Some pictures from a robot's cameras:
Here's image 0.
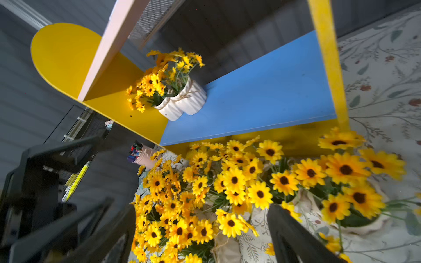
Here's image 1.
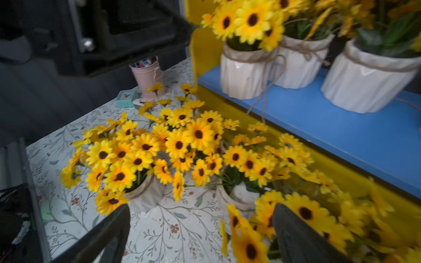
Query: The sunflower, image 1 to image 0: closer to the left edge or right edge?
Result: Right edge.
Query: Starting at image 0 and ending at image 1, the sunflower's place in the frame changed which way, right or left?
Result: Left.
